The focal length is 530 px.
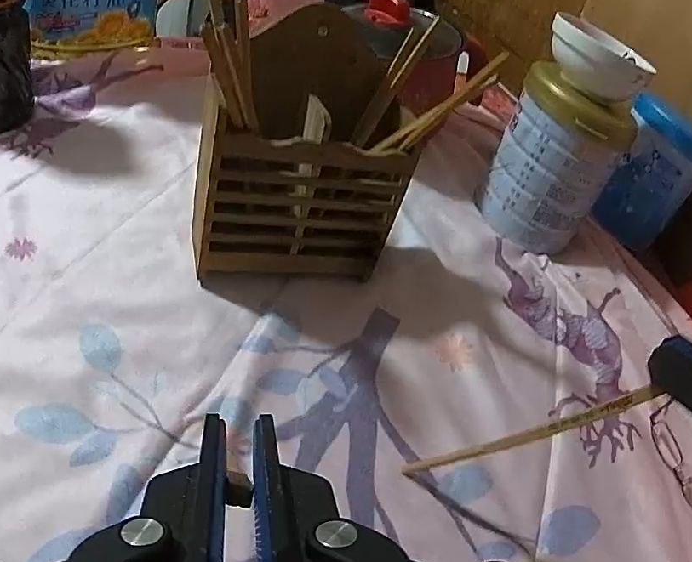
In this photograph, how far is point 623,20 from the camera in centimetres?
66.6

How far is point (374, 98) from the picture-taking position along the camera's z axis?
0.377 metres

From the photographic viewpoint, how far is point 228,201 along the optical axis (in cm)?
34.0

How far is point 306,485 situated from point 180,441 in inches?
8.71

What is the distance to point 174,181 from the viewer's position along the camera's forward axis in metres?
0.454

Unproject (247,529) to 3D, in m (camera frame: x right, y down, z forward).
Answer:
(-0.051, 0.140, 0.269)

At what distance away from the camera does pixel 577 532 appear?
328 millimetres

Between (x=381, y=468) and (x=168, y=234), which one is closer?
(x=381, y=468)

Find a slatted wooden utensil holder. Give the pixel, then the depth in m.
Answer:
(305,207), 0.362 m

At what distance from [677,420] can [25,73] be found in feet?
2.427

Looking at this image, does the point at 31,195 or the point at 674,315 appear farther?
the point at 674,315

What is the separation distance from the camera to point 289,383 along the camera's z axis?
0.345m

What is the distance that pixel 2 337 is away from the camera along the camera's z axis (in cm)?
29.2

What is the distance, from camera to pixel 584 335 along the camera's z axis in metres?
0.477

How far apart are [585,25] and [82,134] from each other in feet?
1.789

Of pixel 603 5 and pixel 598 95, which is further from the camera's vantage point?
pixel 603 5

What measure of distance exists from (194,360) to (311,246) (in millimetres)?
123

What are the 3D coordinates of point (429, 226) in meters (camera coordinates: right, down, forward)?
(0.084, -0.054, 0.517)
